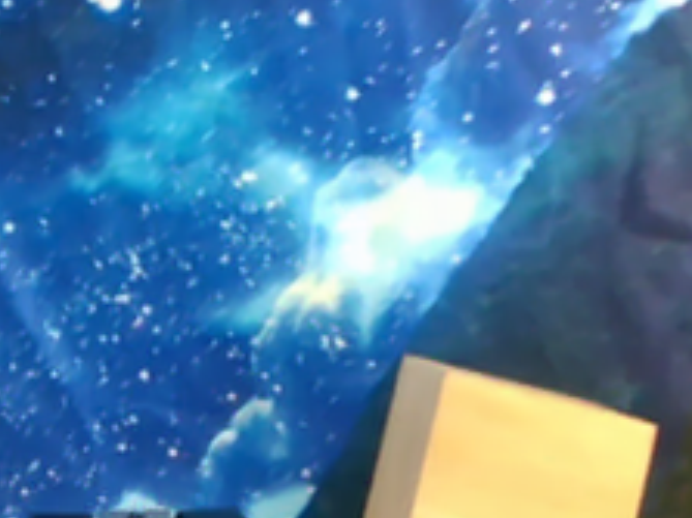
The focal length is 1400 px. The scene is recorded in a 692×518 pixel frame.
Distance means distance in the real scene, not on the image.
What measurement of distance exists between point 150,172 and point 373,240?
76 mm

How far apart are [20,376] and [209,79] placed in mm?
114

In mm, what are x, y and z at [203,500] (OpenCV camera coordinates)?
(-46, 78, 452)

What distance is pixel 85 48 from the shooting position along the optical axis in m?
0.446

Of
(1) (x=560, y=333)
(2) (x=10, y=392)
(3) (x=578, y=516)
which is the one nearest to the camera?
(3) (x=578, y=516)

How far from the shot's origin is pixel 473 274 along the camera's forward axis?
466 millimetres

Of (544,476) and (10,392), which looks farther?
(10,392)

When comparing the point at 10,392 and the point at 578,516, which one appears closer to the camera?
the point at 578,516

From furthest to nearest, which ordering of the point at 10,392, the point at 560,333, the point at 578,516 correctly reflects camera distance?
the point at 560,333 → the point at 10,392 → the point at 578,516

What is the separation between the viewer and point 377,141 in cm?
46.2

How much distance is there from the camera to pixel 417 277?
18.25 inches

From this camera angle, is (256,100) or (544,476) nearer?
(544,476)

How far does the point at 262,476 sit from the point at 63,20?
161 millimetres

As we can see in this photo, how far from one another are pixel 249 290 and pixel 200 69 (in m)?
0.074

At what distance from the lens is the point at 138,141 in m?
0.449

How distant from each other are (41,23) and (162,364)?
0.386 feet

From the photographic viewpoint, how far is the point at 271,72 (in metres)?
0.456

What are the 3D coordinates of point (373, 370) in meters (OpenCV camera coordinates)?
(0.009, 0.036, 0.461)

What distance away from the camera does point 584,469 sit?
0.403 meters

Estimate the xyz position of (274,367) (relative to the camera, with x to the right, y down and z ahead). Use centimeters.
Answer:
(-2.3, 3.5, 45.6)

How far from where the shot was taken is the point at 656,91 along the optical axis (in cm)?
47.7

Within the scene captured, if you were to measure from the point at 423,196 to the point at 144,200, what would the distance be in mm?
91

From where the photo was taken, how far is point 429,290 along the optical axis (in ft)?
1.523
